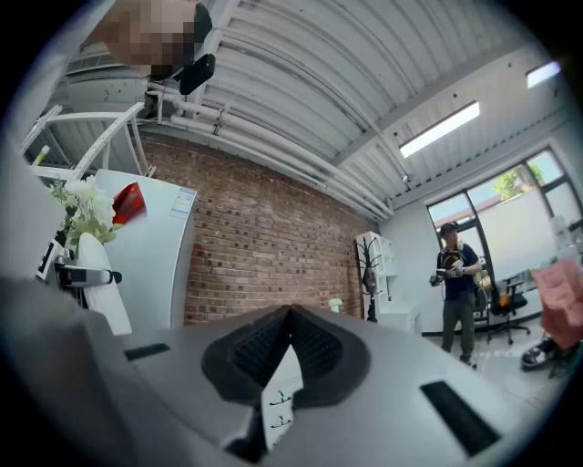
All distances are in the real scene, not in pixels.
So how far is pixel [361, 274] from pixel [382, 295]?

16.9 in

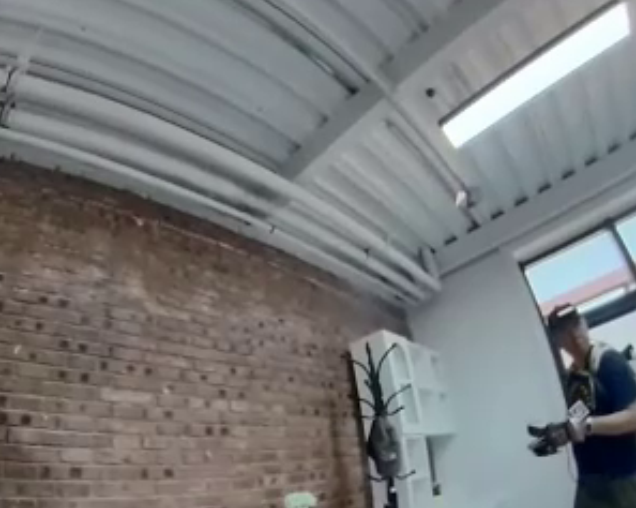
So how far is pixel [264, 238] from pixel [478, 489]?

100.4 in

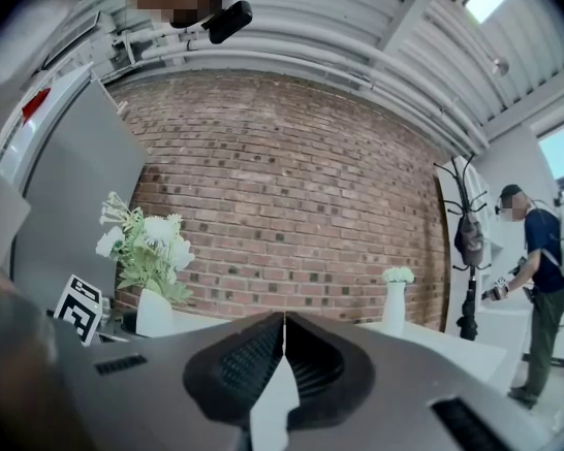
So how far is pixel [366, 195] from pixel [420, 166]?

31.5 in

